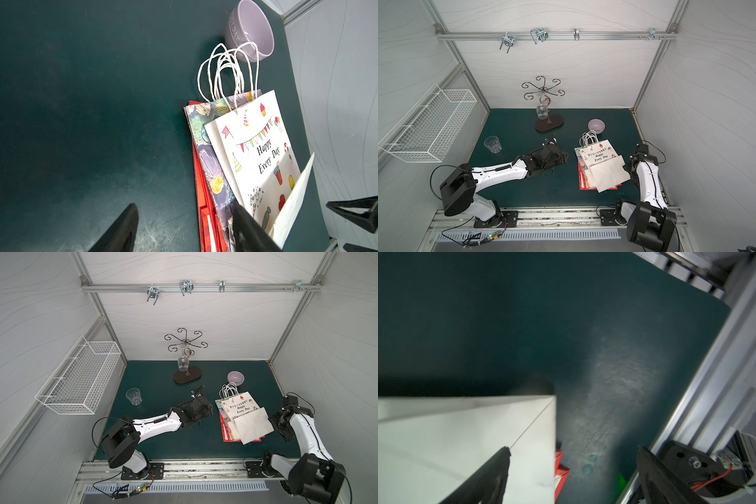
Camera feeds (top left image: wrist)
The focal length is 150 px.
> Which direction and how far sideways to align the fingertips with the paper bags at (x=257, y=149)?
Right 13.0 cm
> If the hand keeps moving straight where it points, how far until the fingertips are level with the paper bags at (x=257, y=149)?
16.0 cm
